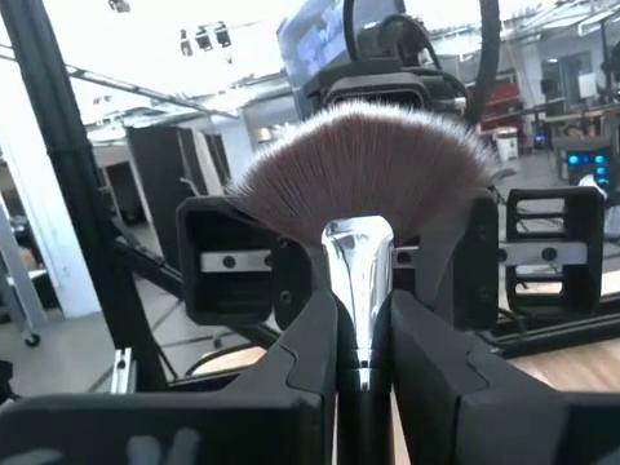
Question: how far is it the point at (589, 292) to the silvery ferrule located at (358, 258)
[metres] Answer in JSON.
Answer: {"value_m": 0.141}

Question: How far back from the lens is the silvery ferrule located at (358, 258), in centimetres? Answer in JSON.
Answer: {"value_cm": 9.4}

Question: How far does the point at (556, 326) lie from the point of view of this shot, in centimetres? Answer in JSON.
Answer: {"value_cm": 49.5}

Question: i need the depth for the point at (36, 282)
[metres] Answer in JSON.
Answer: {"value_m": 3.951}

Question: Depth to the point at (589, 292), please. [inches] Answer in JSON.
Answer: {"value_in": 7.0}

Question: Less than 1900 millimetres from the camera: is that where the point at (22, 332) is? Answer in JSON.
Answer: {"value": false}

